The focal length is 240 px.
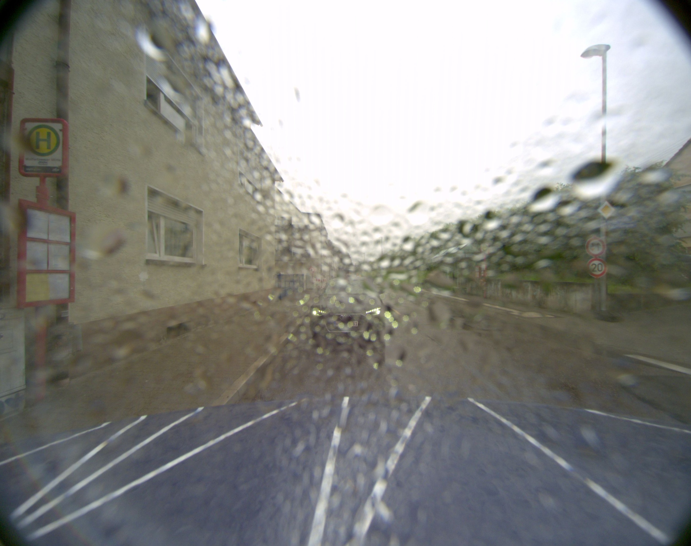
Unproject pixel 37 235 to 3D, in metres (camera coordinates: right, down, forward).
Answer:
(-3.24, -0.42, 2.54)

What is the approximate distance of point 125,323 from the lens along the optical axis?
13.1 feet

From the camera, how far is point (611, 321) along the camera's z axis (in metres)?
6.85

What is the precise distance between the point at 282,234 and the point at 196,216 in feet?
71.4

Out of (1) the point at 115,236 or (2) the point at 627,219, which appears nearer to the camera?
(1) the point at 115,236

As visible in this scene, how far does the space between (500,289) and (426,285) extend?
1076 centimetres

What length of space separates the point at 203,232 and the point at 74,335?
11.6 feet

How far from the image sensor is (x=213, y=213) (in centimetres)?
675

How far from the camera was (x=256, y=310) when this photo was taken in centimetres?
993

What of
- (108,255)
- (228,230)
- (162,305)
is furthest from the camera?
(228,230)

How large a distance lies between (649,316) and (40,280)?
13073mm

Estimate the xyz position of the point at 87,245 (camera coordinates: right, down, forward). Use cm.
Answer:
(-367, -42, 343)

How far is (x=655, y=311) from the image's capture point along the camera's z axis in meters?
7.43

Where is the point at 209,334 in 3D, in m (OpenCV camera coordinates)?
(-3.51, 1.50, 6.22)

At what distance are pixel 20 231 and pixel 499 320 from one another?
36.2 feet

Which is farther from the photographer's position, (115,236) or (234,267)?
(234,267)

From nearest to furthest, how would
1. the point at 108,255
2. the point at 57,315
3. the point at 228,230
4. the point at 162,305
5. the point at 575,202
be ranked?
the point at 57,315, the point at 108,255, the point at 162,305, the point at 228,230, the point at 575,202

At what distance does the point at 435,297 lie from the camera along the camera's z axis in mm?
15727

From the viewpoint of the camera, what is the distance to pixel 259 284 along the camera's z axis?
10.4 m

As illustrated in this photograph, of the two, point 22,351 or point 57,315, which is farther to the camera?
point 57,315

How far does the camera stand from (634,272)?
316 inches

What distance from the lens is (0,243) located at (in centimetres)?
257

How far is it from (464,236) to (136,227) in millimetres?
19997
